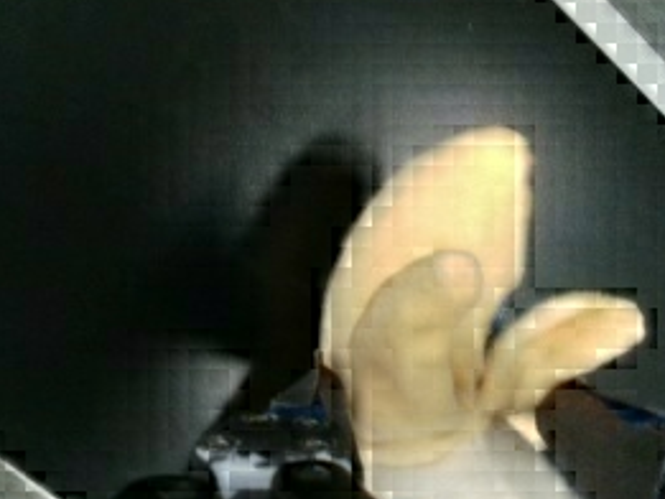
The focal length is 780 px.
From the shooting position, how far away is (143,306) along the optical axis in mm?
220

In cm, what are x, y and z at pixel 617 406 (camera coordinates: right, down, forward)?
(5.3, 2.9, 14.9)

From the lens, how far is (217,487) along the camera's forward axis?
109 mm

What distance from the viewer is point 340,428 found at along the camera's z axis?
0.130m

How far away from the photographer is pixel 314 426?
0.129 m

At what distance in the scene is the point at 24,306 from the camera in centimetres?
21.4

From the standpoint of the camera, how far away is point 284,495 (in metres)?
0.107

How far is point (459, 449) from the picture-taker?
174mm

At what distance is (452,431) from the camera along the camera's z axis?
0.174 metres

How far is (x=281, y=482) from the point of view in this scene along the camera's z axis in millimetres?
109
